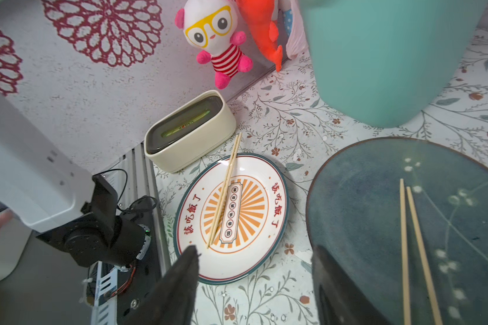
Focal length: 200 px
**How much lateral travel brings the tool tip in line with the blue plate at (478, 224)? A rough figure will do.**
The lateral move that lines the hand up with the blue plate at (478, 224) is 0.23 metres to the right.

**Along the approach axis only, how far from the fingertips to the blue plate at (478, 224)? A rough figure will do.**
The forward distance from the fingertips along the tool axis to the blue plate at (478, 224) is 0.09 metres.

